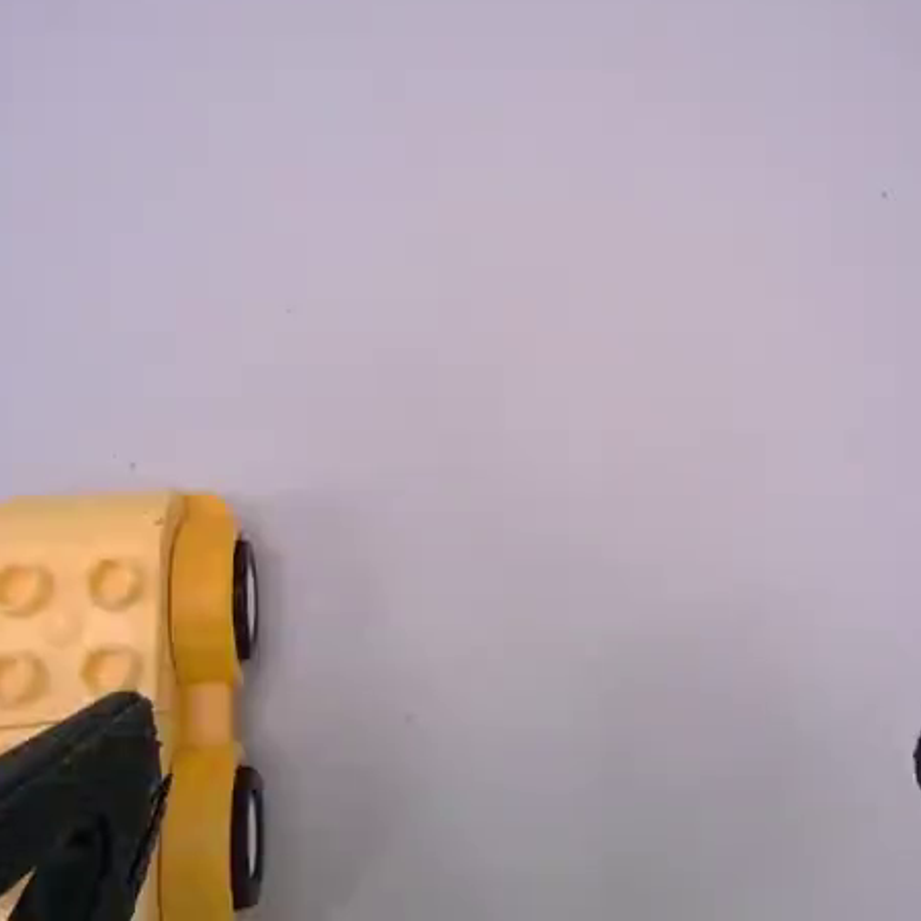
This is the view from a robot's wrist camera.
The yellow car closer than 5.5 cm to the fingertips? Answer yes or no. -> No
